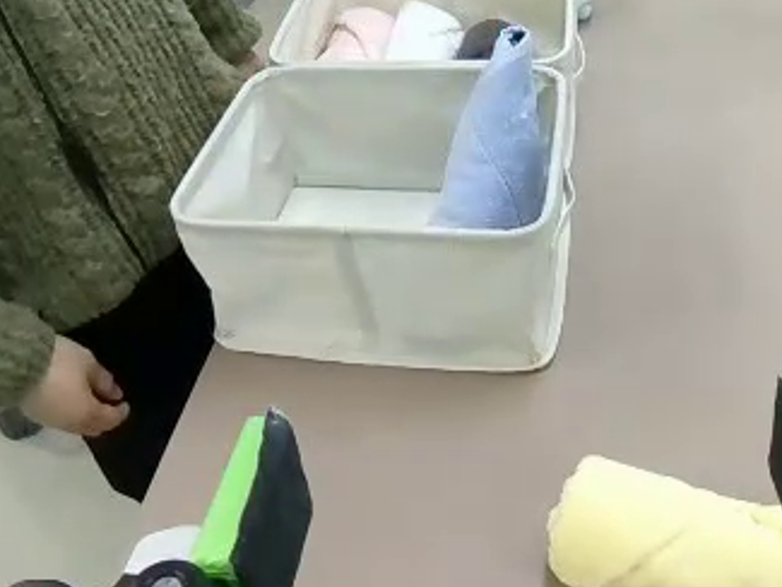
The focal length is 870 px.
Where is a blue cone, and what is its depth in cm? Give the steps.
Pixel: (496, 138)
Edges: (461, 120), (550, 142)
Span in pixels = sqrt((550 - 461)^2 + (142 - 120)^2) = 92 px
Physical span: about 7.3 cm
Distance = focal length * physical span / span in pixels = 870 * 7.3 / 92 = 69.0 cm
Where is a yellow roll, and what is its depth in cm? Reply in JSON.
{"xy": [677, 540], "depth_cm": 44.8}
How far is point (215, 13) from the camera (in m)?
0.851
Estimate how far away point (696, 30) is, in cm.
103.5
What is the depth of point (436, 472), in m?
0.585
